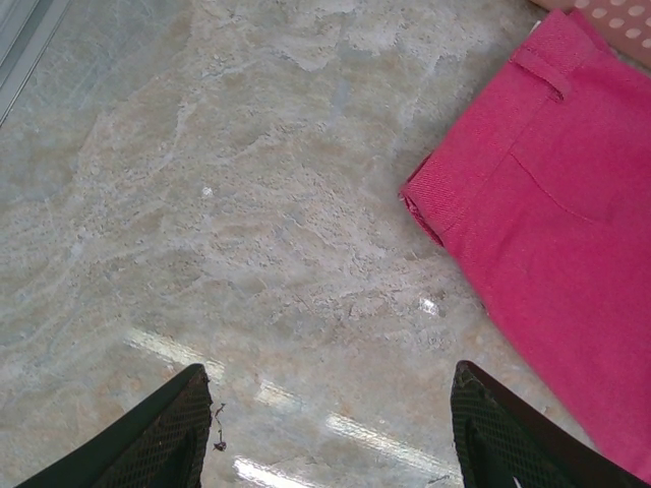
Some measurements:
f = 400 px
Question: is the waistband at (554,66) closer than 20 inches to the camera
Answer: Yes.

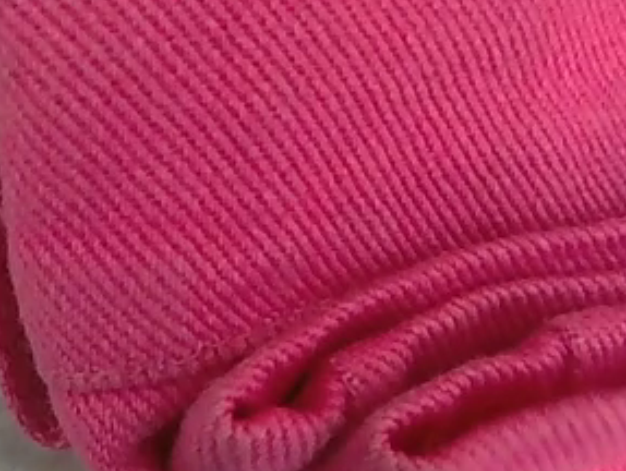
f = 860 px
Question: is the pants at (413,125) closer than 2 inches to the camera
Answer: No.

